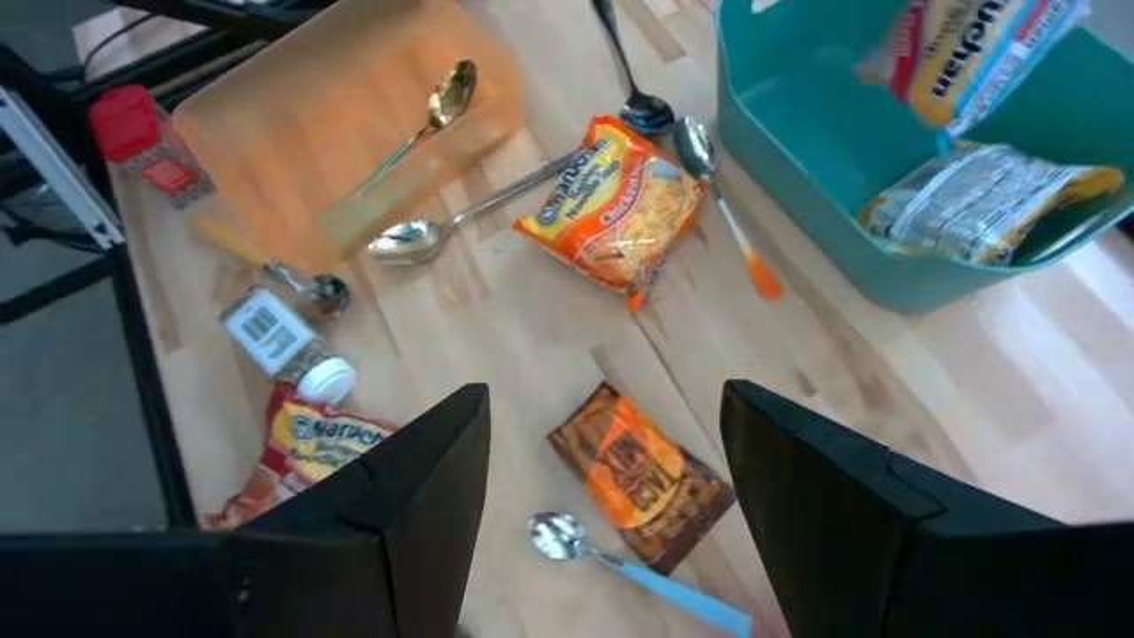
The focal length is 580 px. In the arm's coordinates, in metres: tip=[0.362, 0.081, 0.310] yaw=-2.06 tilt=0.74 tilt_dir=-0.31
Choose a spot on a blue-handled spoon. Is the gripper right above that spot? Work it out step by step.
Blue-handled spoon: pixel (610, 553)
Where the gripper would land: (651, 504)
Offset right in the image ~ -0.030 m
Offset up in the image ~ -0.032 m
Image right, in the arm's axes = (cos(yaw), sin(yaw)) = (cos(-2.06), sin(-2.06)) = (-0.470, -0.883)
Image up, in the arm's axes = (-sin(yaw), cos(yaw)) = (0.883, -0.470)
Move = offset right * image right + offset up * image up = -0.030 * (-0.470, -0.883) + (-0.032) * (0.883, -0.470) = (-0.014, 0.042) m
Goal = tip + move = (0.362, 0.081) + (-0.014, 0.042) = (0.348, 0.123) m
Length of the move = sqrt((-0.014)**2 + 0.042**2) = 0.044 m
Lined up (within 0.02 m)? 0.044 >= 0.02, so no
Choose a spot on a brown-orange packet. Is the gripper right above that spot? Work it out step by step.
Brown-orange packet: pixel (640, 465)
Where the gripper would land: (651, 504)
Offset right in the image ~ -0.006 m
Offset up in the image ~ 0.026 m
Image right, in the arm's axes = (cos(yaw), sin(yaw)) = (cos(-2.06), sin(-2.06)) = (-0.470, -0.883)
Image up, in the arm's axes = (-sin(yaw), cos(yaw)) = (0.883, -0.470)
Move = offset right * image right + offset up * image up = -0.006 * (-0.470, -0.883) + 0.026 * (0.883, -0.470) = (0.026, -0.007) m
Goal = tip + move = (0.362, 0.081) + (0.026, -0.007) = (0.388, 0.074) m
Length of the move = sqrt(0.026**2 + (-0.007)**2) = 0.027 m
Lined up (within 0.02 m)? 0.027 >= 0.02, so no
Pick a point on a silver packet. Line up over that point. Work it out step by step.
Silver packet: pixel (984, 195)
Where the gripper would land: (651, 504)
Offset right in the image ~ 0.231 m
Offset up in the image ~ 0.190 m
Image right, in the arm's axes = (cos(yaw), sin(yaw)) = (cos(-2.06), sin(-2.06)) = (-0.470, -0.883)
Image up, in the arm's axes = (-sin(yaw), cos(yaw)) = (0.883, -0.470)
Move = offset right * image right + offset up * image up = 0.231 * (-0.470, -0.883) + 0.190 * (0.883, -0.470) = (0.059, -0.293) m
Goal = tip + move = (0.362, 0.081) + (0.059, -0.293) = (0.421, -0.212) m
Length of the move = sqrt(0.059**2 + (-0.293)**2) = 0.299 m
Lined up to begin with (within 0.02 m)? 0.299 >= 0.02, so no
